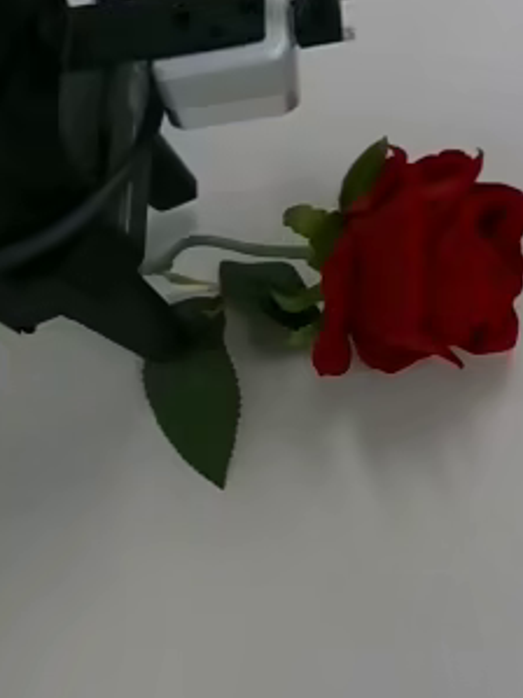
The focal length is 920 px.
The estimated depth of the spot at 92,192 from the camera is 0.28 meters.
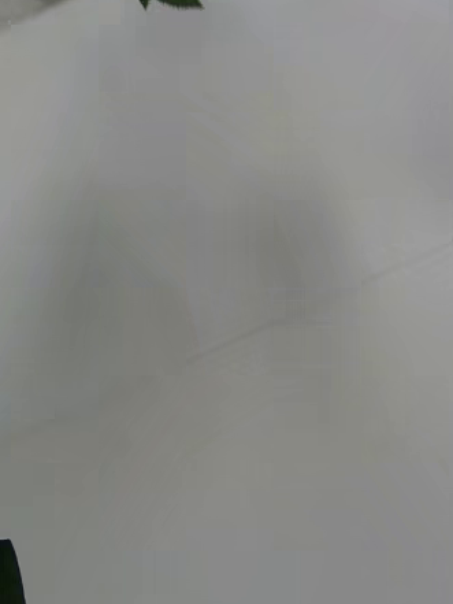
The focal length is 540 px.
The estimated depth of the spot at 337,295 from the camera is 0.35 meters.
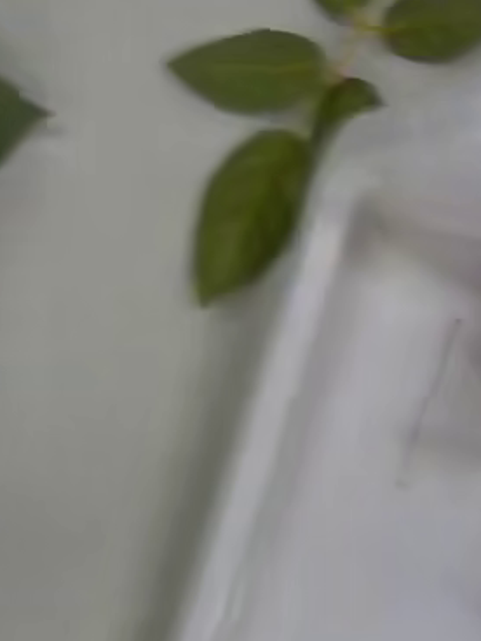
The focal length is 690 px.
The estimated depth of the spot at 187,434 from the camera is 0.30 meters.
